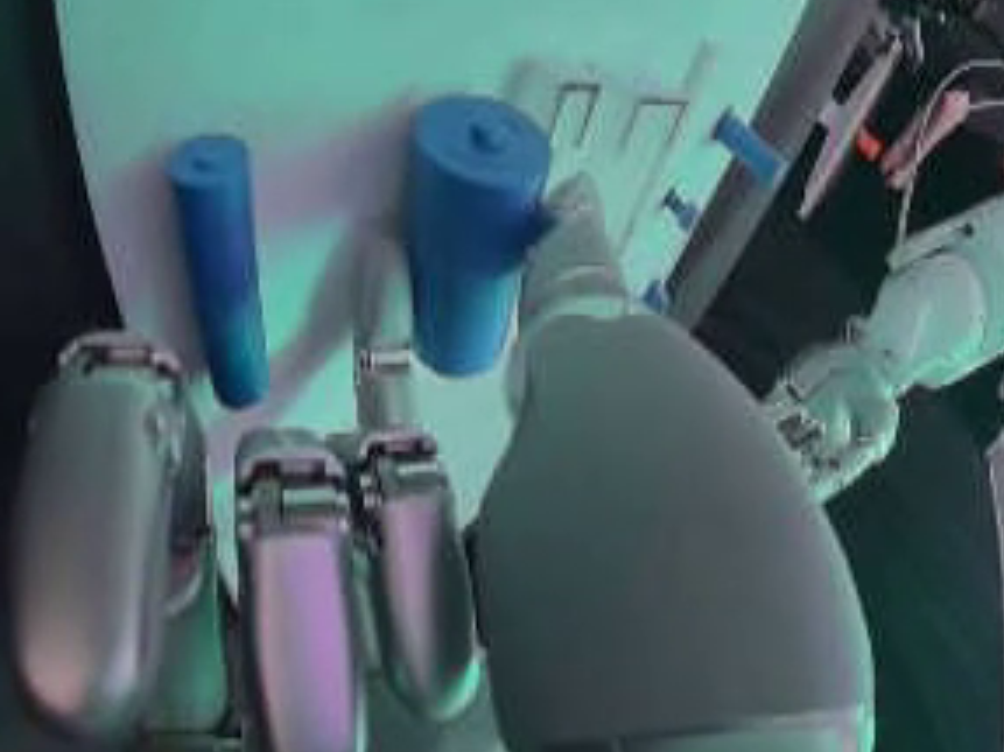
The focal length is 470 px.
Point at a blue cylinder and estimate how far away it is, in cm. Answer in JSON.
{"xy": [211, 176], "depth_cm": 6.8}
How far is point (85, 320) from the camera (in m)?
0.08
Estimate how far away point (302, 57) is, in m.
0.08
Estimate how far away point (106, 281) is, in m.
0.08
